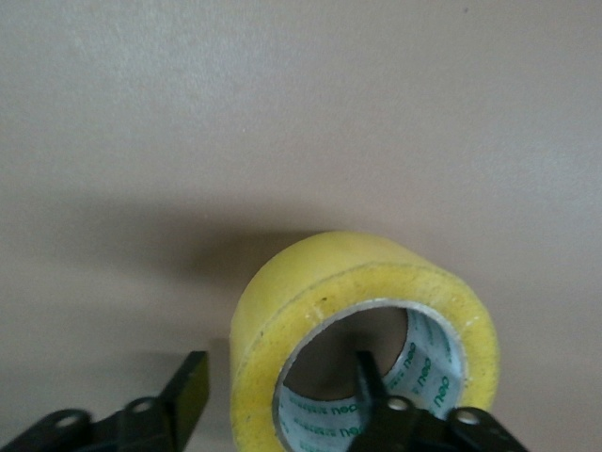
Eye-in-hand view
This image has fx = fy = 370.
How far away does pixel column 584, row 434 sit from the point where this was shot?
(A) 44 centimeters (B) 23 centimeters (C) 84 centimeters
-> B
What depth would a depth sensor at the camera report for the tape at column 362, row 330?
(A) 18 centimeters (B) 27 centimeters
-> A
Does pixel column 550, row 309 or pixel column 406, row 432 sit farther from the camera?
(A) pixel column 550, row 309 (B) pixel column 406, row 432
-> A
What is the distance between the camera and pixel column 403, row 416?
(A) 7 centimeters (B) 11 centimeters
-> B
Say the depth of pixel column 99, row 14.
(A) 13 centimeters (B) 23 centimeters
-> A
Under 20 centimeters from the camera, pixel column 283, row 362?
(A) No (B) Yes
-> B
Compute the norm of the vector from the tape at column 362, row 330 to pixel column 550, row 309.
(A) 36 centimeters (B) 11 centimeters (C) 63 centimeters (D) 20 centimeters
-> B
